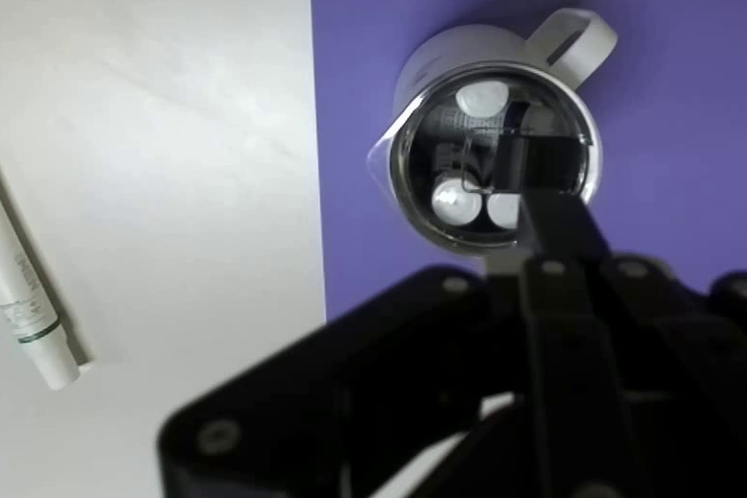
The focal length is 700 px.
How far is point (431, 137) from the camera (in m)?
0.289
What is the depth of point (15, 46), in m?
0.357
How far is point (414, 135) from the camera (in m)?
0.286
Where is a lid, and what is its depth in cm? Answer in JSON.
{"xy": [51, 354], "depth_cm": 40.1}
